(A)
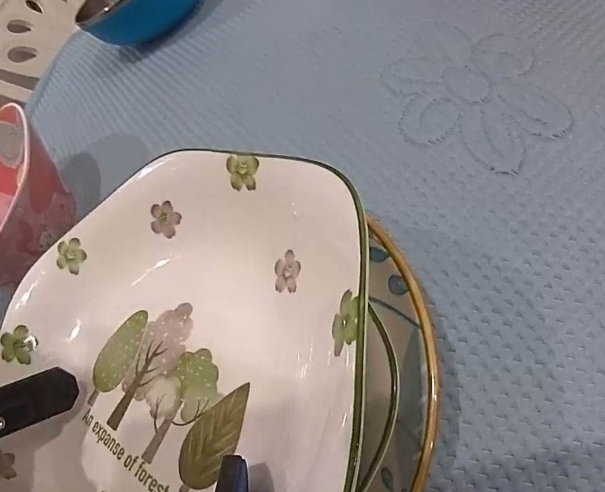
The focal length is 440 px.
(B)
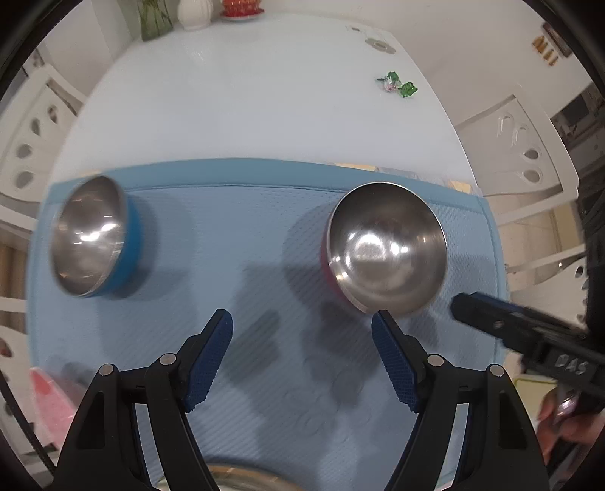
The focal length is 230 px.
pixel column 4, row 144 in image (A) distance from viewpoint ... 26.9 cm
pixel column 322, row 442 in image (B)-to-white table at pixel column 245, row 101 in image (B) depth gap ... 7.8 cm
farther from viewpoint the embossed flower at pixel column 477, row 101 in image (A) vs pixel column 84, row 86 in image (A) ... Pixel column 84, row 86 in image (A)
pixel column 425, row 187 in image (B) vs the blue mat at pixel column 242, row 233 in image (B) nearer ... The blue mat at pixel column 242, row 233 in image (B)
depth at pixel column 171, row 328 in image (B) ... 18.0 cm
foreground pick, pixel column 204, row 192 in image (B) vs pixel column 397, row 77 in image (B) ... Pixel column 204, row 192 in image (B)
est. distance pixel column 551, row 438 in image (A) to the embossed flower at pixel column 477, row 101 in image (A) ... 14.4 cm
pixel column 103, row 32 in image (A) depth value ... 30.4 cm
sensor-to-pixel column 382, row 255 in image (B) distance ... 20.5 cm
